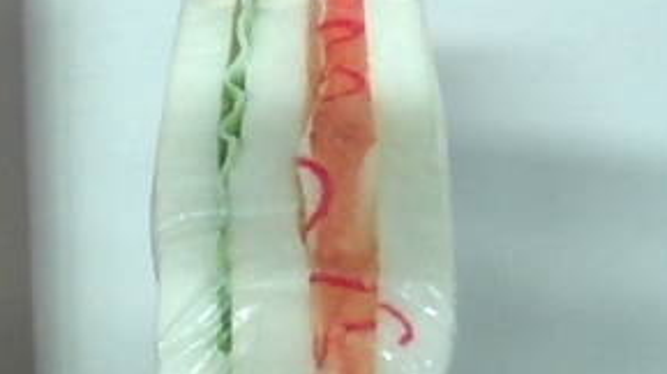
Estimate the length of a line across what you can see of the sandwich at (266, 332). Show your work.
Actual size ≈ 4.3 cm
Endpoints: (155, 336), (453, 327)
Size in pixels = √((453 − 155)² + (336 − 327)²) = 298 px
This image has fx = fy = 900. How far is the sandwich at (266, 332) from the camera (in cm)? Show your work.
Depth = focal length × actual size ÷ size in pixels = 900 × 4.3 ÷ 298 = 13.0 cm
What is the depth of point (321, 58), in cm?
14.8
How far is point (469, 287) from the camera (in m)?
0.339
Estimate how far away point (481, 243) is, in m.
0.335
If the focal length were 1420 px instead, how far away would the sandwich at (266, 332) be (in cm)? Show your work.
Depth = focal length × actual size ÷ size in pixels = 1420 × 4.3 ÷ 298 = 20.5 cm
